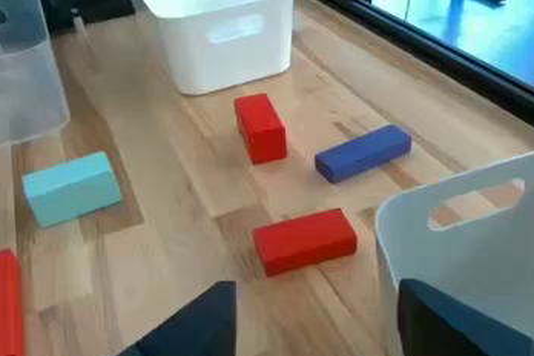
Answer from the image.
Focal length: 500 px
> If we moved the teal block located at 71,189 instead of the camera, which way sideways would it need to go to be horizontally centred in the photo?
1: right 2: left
1: right
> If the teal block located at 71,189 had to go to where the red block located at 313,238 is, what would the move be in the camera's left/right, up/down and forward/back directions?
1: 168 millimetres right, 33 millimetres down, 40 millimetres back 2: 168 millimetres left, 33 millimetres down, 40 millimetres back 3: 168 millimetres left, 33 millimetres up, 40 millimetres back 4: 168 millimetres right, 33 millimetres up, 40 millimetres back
1: 168 millimetres right, 33 millimetres down, 40 millimetres back
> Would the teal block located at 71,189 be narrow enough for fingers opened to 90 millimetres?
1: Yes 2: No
1: Yes
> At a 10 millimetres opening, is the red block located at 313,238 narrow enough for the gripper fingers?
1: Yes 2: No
2: No
